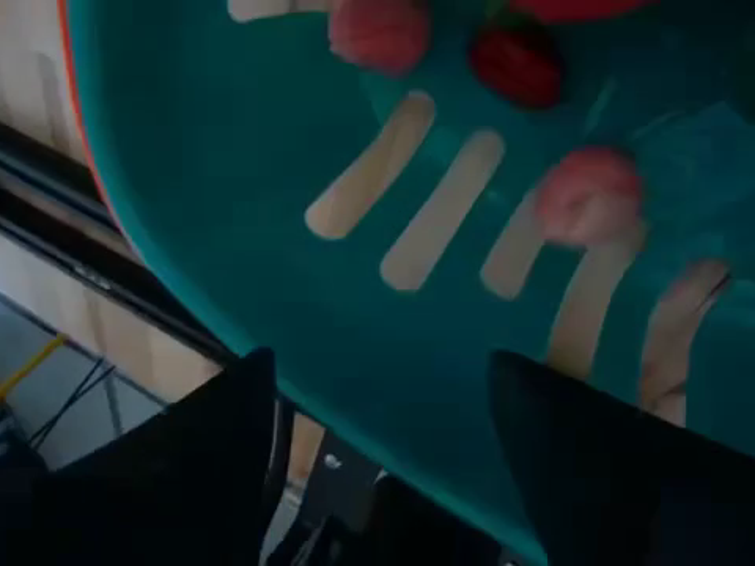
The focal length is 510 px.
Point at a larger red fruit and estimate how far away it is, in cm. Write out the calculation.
Location: (516, 63)
Opposite edges: (472, 66), (562, 66)
Apparent span = 562 − 472 = 90 px
True span ≈ 2.4 cm
Distance = focal length × true span / apparent span = 510 × 2.4 / 90 = 13.6 cm
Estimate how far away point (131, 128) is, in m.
0.117
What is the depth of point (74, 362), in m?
2.477
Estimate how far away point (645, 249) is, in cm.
15.3
